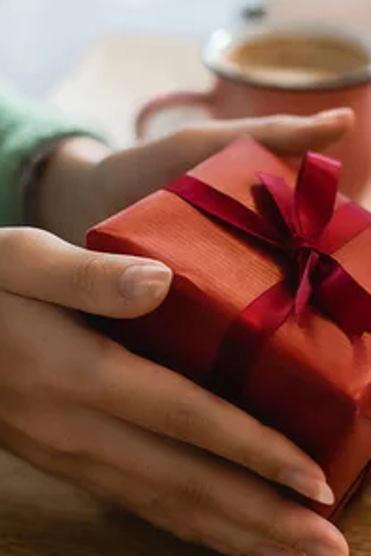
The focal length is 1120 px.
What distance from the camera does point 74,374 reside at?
1.62ft

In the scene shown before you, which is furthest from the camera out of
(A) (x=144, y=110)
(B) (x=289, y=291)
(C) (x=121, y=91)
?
(C) (x=121, y=91)

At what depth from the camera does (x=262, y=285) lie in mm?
461

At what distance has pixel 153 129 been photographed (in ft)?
2.77

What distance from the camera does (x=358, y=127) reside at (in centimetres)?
73

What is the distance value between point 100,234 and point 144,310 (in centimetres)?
5

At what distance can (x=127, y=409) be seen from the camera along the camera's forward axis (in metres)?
0.48

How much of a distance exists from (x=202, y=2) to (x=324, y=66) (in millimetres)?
580

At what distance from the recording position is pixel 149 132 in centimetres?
84

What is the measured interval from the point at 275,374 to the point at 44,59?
99 cm

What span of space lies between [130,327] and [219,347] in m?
0.04

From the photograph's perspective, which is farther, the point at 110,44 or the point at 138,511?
the point at 110,44

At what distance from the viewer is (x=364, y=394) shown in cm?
44

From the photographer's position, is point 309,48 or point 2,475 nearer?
point 2,475

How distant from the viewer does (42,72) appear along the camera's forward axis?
4.41 feet

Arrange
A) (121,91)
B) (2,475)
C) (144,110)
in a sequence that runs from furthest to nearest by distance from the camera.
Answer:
(121,91), (144,110), (2,475)

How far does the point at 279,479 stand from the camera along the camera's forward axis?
461 mm

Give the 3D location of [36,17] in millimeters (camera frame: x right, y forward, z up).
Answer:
(-185, 1428, 322)

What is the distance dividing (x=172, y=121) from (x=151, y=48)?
0.80 feet

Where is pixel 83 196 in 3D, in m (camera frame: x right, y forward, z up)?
(-0.06, 0.67, 0.05)

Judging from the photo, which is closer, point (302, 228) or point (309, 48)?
point (302, 228)

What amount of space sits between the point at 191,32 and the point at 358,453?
2.66 feet

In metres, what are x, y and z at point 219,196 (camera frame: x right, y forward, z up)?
(0.01, 0.50, 0.04)
